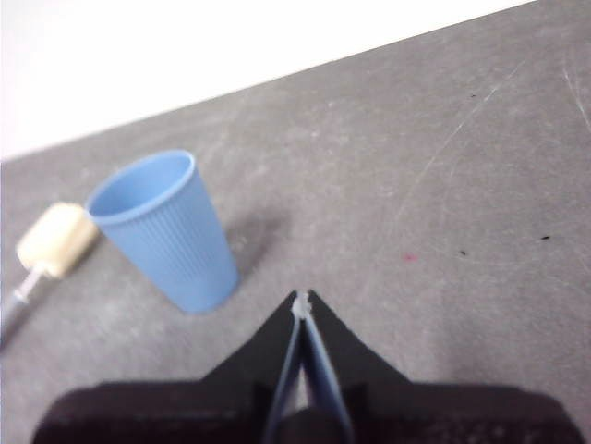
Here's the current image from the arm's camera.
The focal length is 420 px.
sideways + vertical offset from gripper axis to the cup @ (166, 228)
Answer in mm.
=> left by 89 mm / down by 31 mm
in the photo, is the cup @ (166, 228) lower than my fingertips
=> no
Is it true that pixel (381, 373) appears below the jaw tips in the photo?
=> yes
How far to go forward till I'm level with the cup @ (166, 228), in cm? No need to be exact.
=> 14 cm
